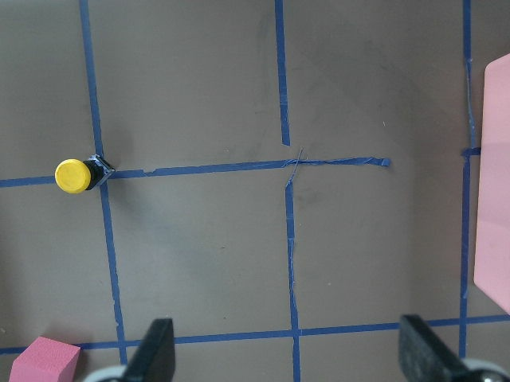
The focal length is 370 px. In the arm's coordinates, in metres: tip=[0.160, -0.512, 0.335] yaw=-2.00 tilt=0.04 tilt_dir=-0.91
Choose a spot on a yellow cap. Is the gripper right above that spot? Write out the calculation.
Yellow cap: at (72, 173)
Where the gripper would land: (264, 217)
Gap right in the image ≈ -0.211 m
Gap up in the image ≈ 0.066 m
Image right, in the arm's axes = (cos(yaw), sin(yaw)) = (cos(-2.00), sin(-2.00)) = (-0.416, -0.909)
Image up, in the arm's axes = (-sin(yaw), cos(yaw)) = (0.909, -0.416)
Move = gap right × image right + gap up × image up = -0.211 × (-0.416, -0.909) + 0.066 × (0.909, -0.416) = (0.148, 0.164) m
Target = tip + move = (0.160, -0.512) + (0.148, 0.164) = (0.308, -0.348) m
Distance to move = √(0.148² + 0.164²) = 0.221 m
Lined up (within 0.02 m)? 0.221 ≥ 0.02, so no
